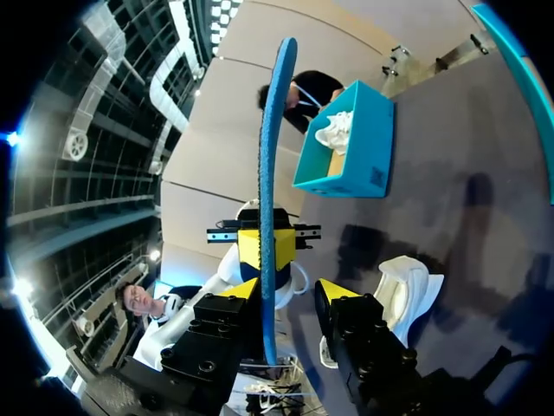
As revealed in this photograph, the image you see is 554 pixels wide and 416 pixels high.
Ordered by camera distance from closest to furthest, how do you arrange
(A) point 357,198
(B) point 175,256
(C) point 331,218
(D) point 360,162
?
1. (D) point 360,162
2. (A) point 357,198
3. (C) point 331,218
4. (B) point 175,256

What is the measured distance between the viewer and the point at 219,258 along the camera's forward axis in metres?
1.955

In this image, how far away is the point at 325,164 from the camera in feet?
2.467

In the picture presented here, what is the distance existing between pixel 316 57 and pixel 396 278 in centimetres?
210.2

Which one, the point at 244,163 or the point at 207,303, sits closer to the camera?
the point at 207,303

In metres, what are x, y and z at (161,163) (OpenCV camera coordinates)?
(-4.088, -1.585, 4.625)

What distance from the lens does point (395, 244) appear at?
34.7 centimetres

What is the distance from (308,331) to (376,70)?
8.144 ft

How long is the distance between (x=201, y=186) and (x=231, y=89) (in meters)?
1.035

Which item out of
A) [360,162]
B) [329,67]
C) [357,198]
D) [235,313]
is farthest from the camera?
[329,67]

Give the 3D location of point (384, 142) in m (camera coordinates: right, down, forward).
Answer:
(0.247, -0.182, 0.402)

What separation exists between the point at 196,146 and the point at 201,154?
0.333 ft

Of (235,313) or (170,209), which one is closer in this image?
(235,313)

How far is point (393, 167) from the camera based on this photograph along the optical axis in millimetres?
400

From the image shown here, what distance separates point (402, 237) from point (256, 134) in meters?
1.731

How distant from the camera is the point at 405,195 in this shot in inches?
13.70

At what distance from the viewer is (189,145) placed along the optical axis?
4.948 feet

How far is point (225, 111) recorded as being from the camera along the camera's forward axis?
1.560m

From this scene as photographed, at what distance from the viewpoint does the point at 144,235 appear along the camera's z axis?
15.999 feet

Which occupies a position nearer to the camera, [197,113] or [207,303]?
[207,303]

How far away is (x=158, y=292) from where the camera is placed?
58.00 inches

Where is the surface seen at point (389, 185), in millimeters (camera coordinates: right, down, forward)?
(251, -70, 403)

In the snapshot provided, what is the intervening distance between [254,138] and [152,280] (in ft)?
20.657
